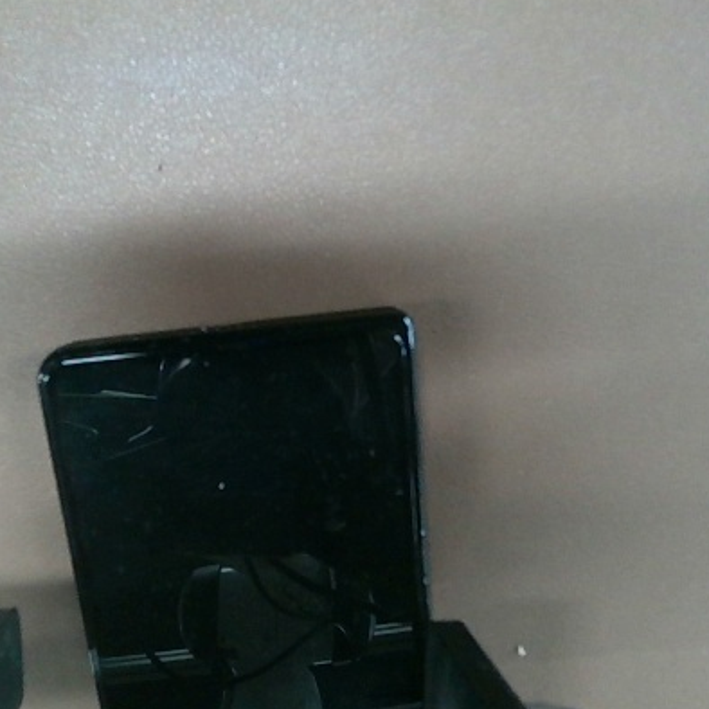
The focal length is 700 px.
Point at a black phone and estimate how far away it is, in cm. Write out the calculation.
Location: (234, 463)
Opposite edges: (76, 575), (422, 555)
Apparent span = sqrt((422 - 76)^2 + (575 - 555)^2) = 347 px
True span ≈ 6.8 cm
Depth = focal length * true span / apparent span = 700 * 6.8 / 347 = 13.7 cm
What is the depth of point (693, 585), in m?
0.15
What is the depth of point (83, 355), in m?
0.13
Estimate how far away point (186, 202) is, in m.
0.13
